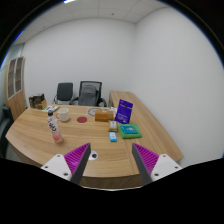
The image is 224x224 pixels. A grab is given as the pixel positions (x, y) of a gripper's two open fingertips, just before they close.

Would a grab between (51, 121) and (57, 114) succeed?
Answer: No

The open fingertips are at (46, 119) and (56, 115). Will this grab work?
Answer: Yes

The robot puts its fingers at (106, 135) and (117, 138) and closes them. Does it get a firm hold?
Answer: Yes

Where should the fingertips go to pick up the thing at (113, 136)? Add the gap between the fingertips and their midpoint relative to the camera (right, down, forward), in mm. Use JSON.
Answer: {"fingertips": [[107, 137], [116, 137]], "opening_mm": 59, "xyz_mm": [2, 173, 572]}

